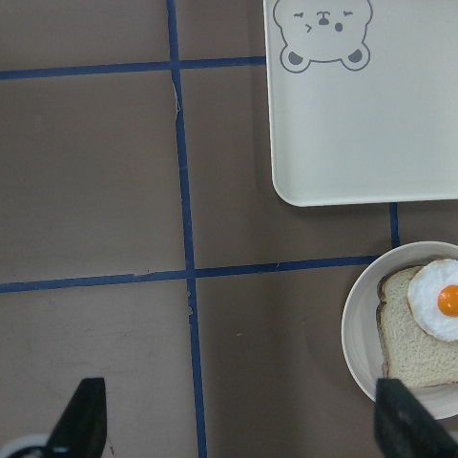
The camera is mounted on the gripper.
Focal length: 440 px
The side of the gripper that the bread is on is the right.
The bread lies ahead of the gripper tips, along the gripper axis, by 32.6 cm.
